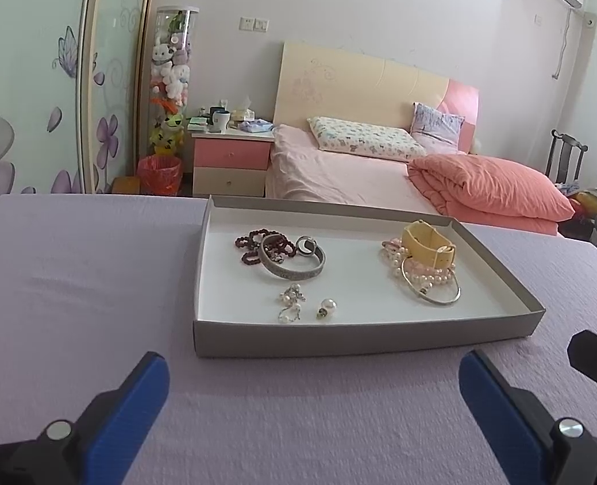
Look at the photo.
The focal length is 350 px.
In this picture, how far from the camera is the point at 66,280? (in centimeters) Approximately 27 cm.
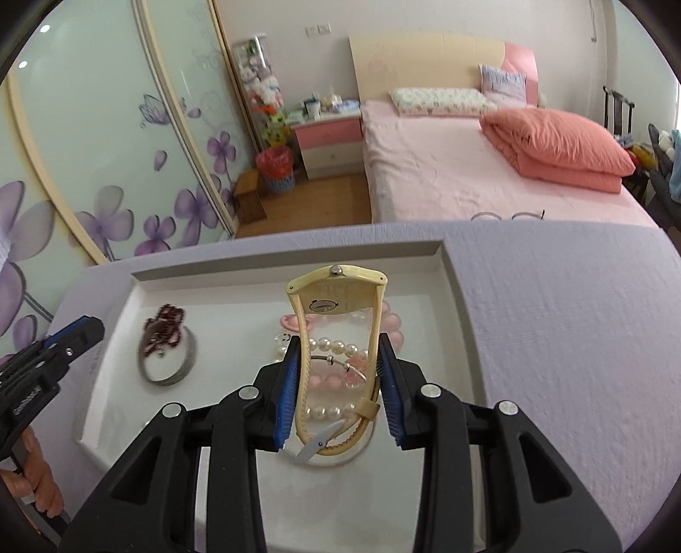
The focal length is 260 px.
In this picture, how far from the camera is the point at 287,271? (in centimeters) Approximately 22 cm.
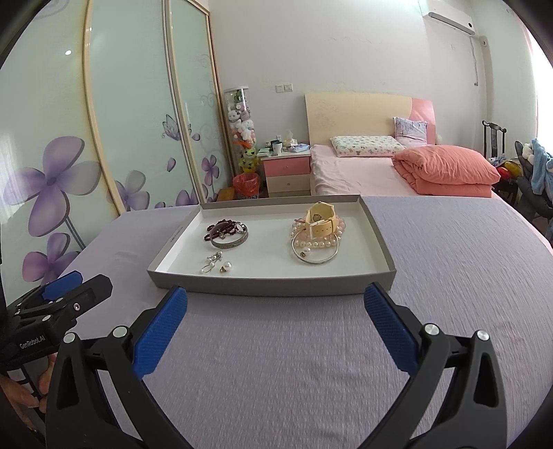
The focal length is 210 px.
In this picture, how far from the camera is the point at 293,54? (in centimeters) Approximately 164 cm.
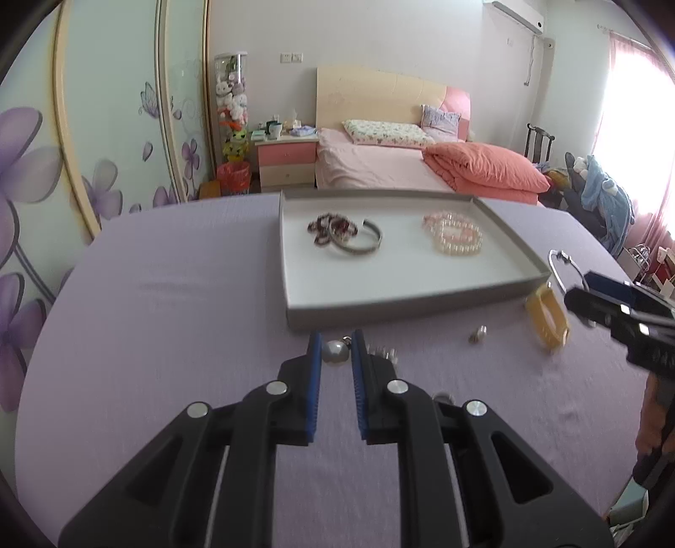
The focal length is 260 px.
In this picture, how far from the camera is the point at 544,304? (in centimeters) Approximately 24 cm.
